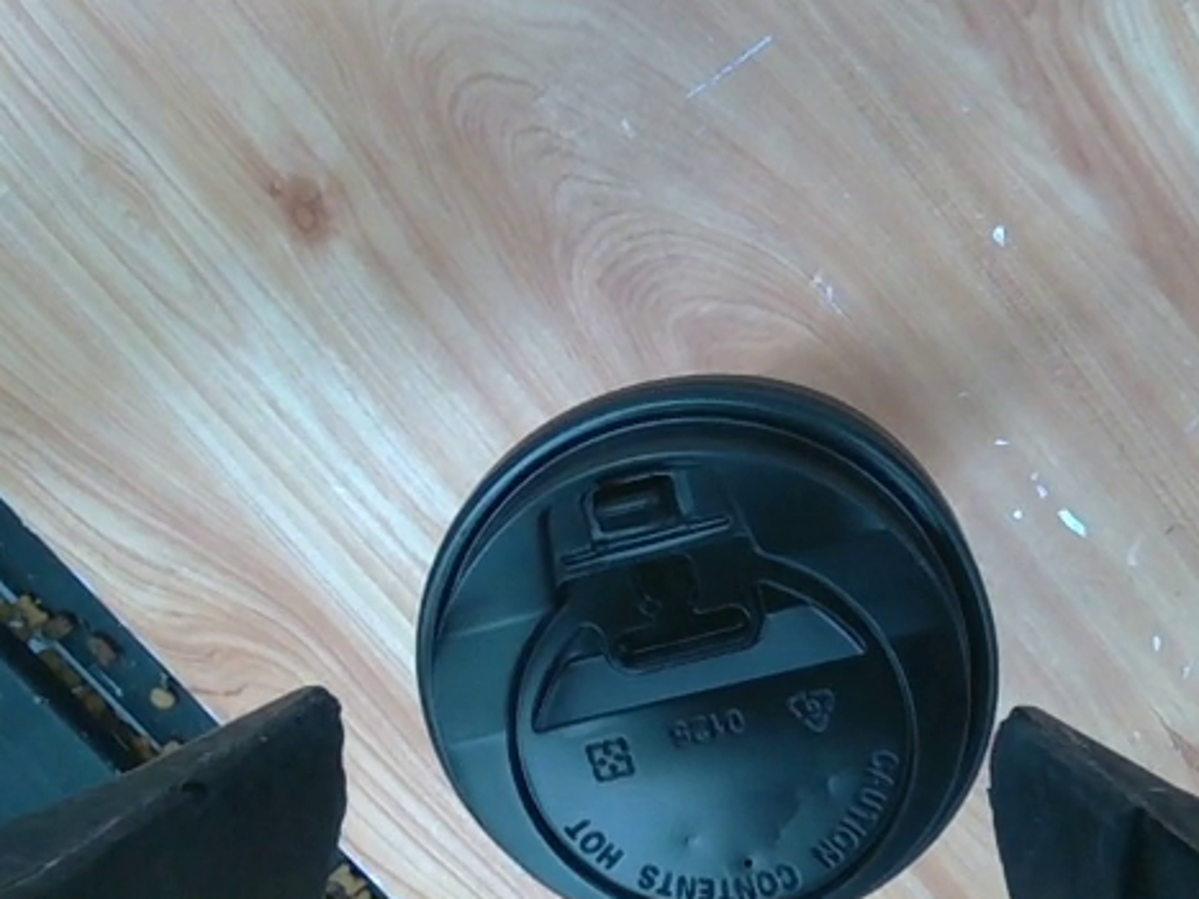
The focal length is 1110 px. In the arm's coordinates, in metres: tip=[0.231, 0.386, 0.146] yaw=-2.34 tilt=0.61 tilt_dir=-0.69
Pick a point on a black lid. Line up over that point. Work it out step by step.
Black lid: pixel (707, 671)
Where the gripper would land: (669, 696)
Error right in the image: about 0.005 m
Error up in the image: about 0.003 m
Image right, in the arm's axes = (cos(yaw), sin(yaw)) = (cos(-2.34), sin(-2.34)) = (-0.696, -0.718)
Image up, in the arm's axes = (-sin(yaw), cos(yaw)) = (0.718, -0.696)
Move = error right * image right + error up * image up = 0.005 * (-0.696, -0.718) + 0.003 * (0.718, -0.696) = (-0.001, -0.006) m
Target = tip + move = (0.231, 0.386) + (-0.001, -0.006) = (0.230, 0.380) m
Distance to move = sqrt((-0.001)^2 + (-0.006)^2) = 0.006 m
Lined up already (within 0.02 m)? 0.006 < 0.02, so yes
